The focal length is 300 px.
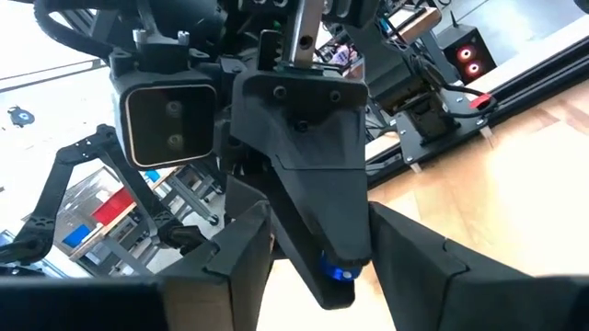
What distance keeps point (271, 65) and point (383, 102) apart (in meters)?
0.35

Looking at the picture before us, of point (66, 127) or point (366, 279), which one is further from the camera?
point (66, 127)

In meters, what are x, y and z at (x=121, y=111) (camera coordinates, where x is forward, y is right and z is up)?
(0.130, -0.075, 0.023)

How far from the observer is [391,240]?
85 millimetres

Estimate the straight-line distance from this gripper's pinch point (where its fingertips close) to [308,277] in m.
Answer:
0.02

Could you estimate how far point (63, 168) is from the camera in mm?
613

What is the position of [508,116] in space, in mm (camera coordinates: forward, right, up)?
(411, 297, 66)

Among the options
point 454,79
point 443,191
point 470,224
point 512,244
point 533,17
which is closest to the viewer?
point 512,244

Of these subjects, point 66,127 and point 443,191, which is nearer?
point 443,191

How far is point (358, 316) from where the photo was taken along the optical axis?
0.33m

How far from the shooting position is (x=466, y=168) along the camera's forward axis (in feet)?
1.29

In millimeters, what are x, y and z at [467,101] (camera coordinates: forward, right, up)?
(454, 266, 96)

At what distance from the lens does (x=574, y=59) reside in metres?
0.40

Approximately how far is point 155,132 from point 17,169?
397.7 centimetres

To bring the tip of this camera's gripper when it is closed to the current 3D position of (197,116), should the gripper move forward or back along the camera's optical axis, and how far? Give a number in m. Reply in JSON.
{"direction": "forward", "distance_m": 0.038}

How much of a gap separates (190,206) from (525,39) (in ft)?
12.96

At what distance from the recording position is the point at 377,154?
553 mm

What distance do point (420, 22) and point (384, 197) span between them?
134.7 cm

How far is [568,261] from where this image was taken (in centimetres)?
23.2

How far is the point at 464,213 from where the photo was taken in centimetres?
33.8

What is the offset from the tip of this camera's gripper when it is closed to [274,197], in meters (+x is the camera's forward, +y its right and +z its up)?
(0.014, -0.018, 0.005)

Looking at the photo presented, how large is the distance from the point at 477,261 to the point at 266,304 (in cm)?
44.8

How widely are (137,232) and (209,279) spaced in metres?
3.93

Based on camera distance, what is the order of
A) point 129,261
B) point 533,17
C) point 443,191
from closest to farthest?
point 443,191, point 533,17, point 129,261

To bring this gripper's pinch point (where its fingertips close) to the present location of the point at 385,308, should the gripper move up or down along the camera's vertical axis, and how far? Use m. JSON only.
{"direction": "down", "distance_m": 0.132}

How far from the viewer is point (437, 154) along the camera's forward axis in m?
0.45

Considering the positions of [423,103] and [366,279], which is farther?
[423,103]
